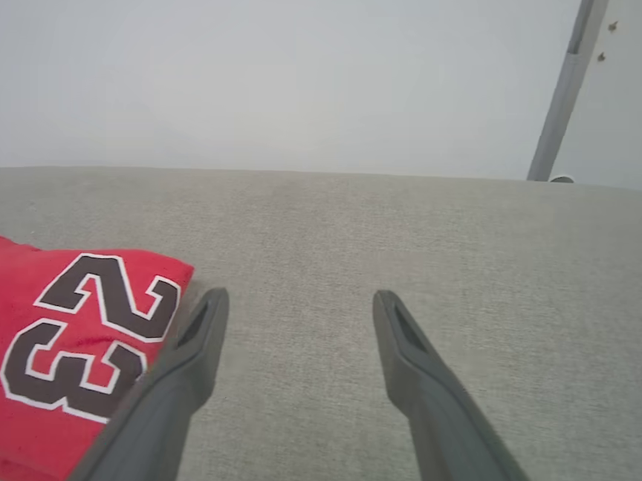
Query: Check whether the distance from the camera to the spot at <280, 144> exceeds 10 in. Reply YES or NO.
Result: YES.
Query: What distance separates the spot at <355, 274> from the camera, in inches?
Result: 10.4
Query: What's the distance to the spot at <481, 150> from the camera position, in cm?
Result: 55.9
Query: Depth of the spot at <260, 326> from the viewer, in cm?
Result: 23.4
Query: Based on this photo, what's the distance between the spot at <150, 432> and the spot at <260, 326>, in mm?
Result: 173
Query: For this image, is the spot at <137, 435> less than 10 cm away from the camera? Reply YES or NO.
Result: YES.
